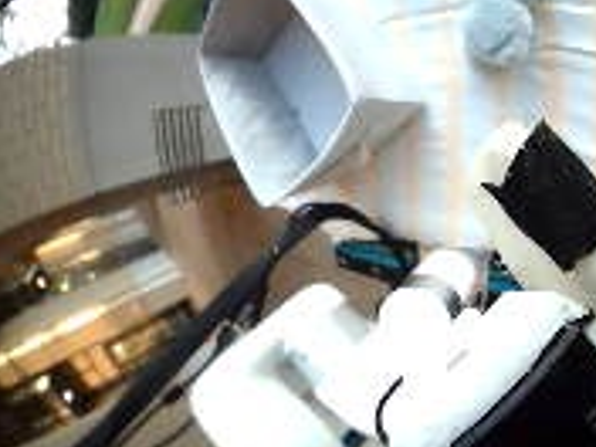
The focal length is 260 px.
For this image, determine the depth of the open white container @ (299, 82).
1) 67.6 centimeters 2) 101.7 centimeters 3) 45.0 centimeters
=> 3)
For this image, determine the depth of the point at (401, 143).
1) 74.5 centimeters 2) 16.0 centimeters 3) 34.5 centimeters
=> 3)
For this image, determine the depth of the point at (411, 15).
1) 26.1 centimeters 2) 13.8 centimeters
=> 1)
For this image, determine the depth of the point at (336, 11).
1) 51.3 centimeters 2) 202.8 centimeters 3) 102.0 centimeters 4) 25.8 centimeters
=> 4)
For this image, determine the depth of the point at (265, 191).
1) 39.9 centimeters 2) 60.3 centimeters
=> 1)
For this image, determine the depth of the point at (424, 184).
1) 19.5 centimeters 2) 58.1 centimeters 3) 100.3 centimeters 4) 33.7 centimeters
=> 4)
